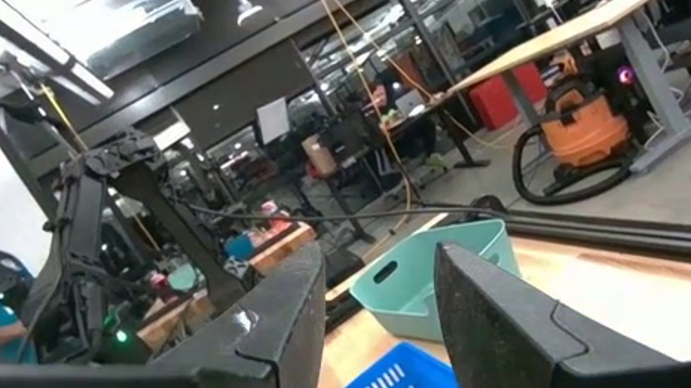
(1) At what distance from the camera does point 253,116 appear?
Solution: 4.558 meters
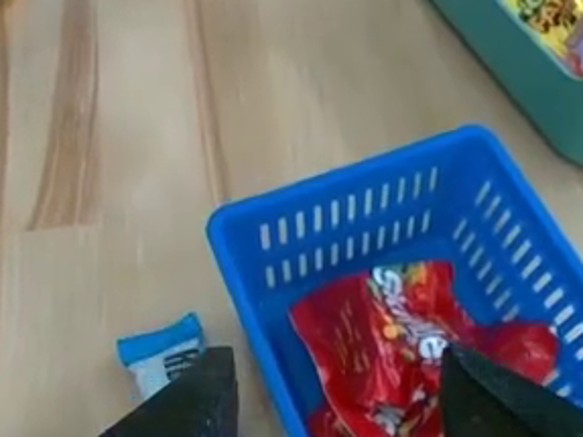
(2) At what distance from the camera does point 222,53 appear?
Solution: 0.348 meters
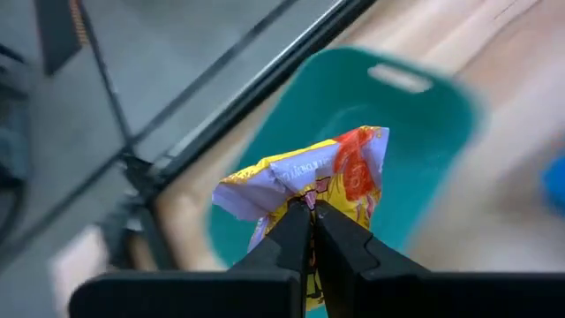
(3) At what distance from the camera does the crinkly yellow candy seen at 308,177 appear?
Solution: 0.105 meters
